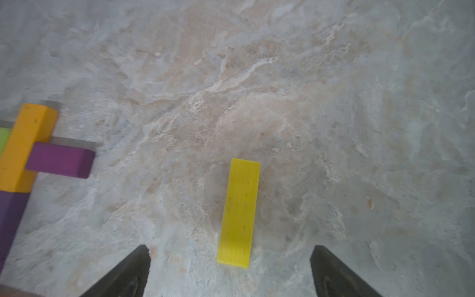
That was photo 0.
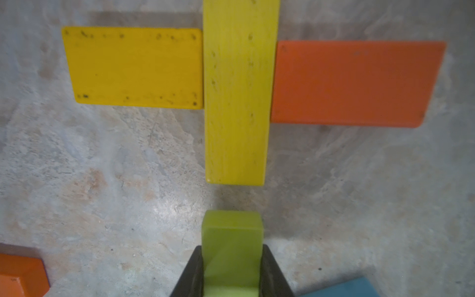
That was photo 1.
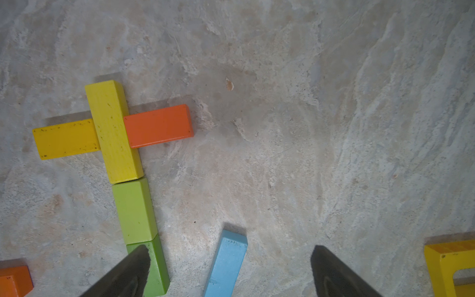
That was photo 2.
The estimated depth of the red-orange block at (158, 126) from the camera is 16 cm.
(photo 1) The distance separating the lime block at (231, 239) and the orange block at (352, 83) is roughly 8 cm.
